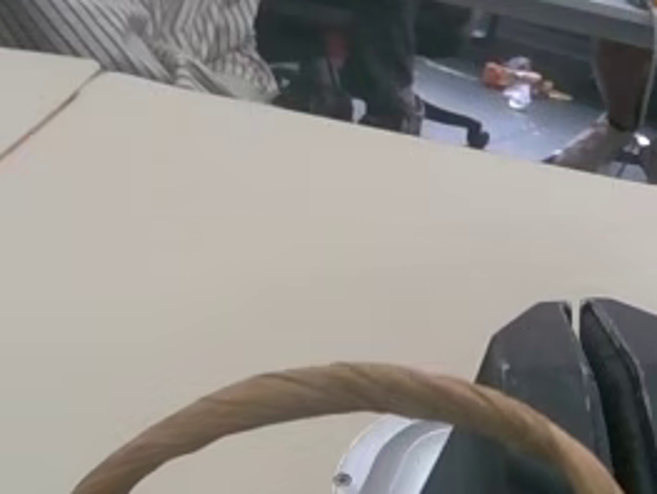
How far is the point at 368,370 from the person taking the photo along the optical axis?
0.230ft

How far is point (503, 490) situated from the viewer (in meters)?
0.062

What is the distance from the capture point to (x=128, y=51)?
100.0 centimetres

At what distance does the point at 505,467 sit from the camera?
0.210 feet

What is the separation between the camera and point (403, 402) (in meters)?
0.068
